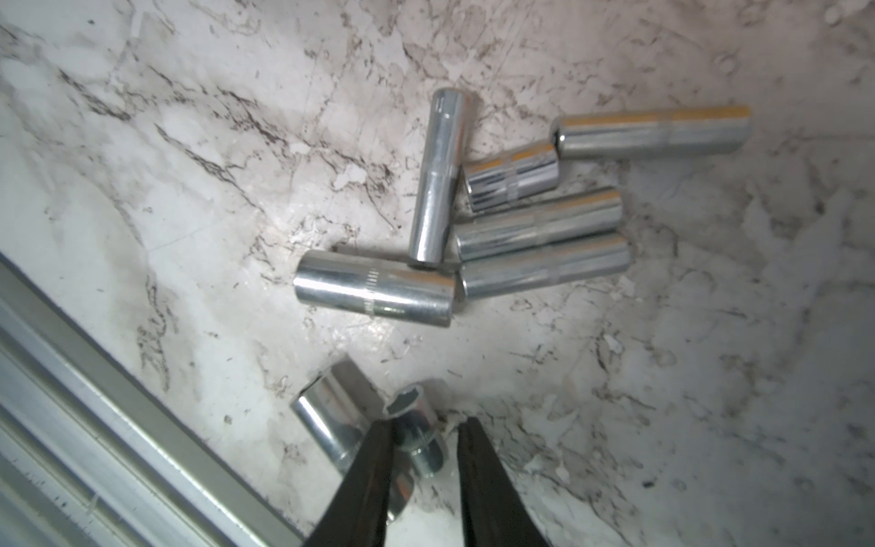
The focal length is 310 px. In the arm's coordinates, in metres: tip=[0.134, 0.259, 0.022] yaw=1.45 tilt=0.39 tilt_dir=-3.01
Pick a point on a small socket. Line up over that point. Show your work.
Small socket: at (419, 426)
Where the gripper would land: (430, 438)
Error right in the picture ≈ -0.002 m
Error up in the picture ≈ 0.004 m
Picture right, in the arm's axes = (cos(yaw), sin(yaw)) = (cos(1.45), sin(1.45)) = (0.121, 0.993)
Picture up, in the arm's axes = (-sin(yaw), cos(yaw)) = (-0.993, 0.121)
Move = error right × picture right + error up × picture up = -0.002 × (0.121, 0.993) + 0.004 × (-0.993, 0.121) = (-0.004, -0.002) m
New position = tip + move = (0.134, 0.259) + (-0.004, -0.002) = (0.130, 0.257) m
Length of the move = √((-0.004)² + (-0.002)²) = 0.004 m
Lined up before moving (within 0.02 m)? 0.004 < 0.02, so yes
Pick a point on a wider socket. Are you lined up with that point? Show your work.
Wider socket: at (326, 416)
Where the gripper would land: (430, 438)
Error right in the picture ≈ -0.035 m
Error up in the picture ≈ 0.003 m
Picture right, in the arm's axes = (cos(yaw), sin(yaw)) = (cos(1.45), sin(1.45)) = (0.121, 0.993)
Picture up, in the arm's axes = (-sin(yaw), cos(yaw)) = (-0.993, 0.121)
Move = error right × picture right + error up × picture up = -0.035 × (0.121, 0.993) + 0.003 × (-0.993, 0.121) = (-0.007, -0.034) m
New position = tip + move = (0.134, 0.259) + (-0.007, -0.034) = (0.127, 0.225) m
Length of the move = √((-0.007)² + (-0.034)²) = 0.035 m
Lined up (within 0.02 m)? 0.035 ≥ 0.02, so no
